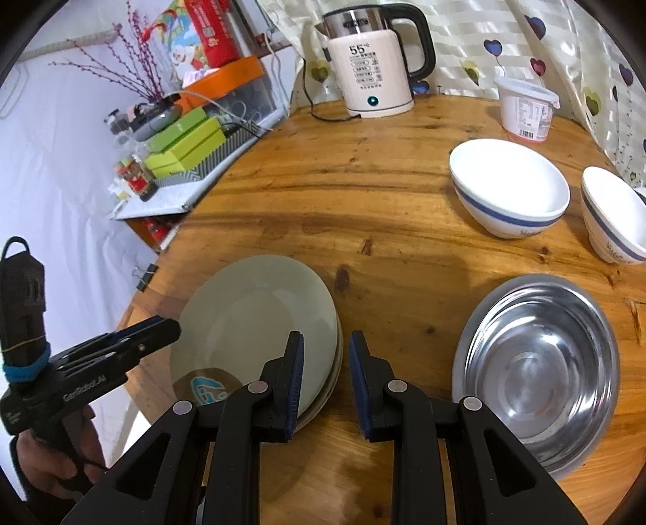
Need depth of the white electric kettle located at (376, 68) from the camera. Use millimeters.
It's about 338 millimeters away.
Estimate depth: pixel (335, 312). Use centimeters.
Roughly 15.6 centimeters.
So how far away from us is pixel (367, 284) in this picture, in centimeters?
That's 20.2 centimeters.
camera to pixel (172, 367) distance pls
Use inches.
Estimated at 6.6 inches.
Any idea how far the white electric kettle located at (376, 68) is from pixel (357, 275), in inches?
Straight line: 15.1 inches.
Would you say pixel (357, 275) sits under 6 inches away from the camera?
No
